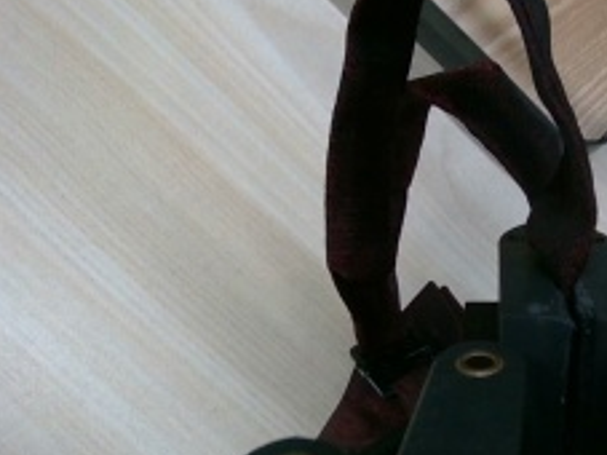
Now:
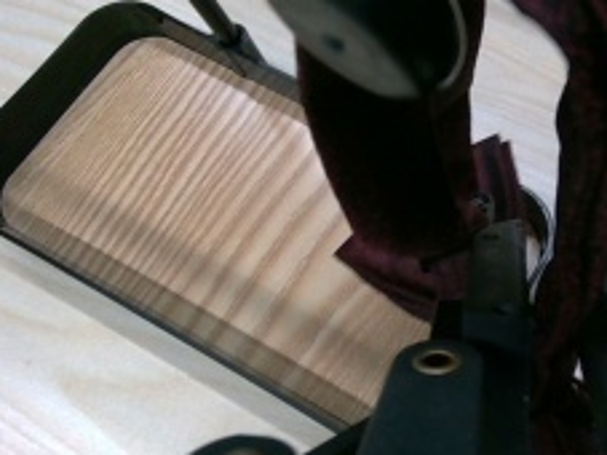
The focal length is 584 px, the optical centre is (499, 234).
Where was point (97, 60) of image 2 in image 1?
out of view
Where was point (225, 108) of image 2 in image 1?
out of view
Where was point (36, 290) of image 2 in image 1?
out of view
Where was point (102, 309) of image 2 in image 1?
out of view
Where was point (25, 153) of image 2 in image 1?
out of view
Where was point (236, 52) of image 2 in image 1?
out of view
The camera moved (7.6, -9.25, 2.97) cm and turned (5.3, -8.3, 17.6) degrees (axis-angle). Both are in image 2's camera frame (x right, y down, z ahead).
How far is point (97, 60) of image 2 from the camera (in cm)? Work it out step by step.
In image 1: out of view, so can't triangulate
Depth ≈ 23.4 cm
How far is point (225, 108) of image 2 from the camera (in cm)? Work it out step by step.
In image 1: out of view, so can't triangulate
Depth ≈ 23.5 cm
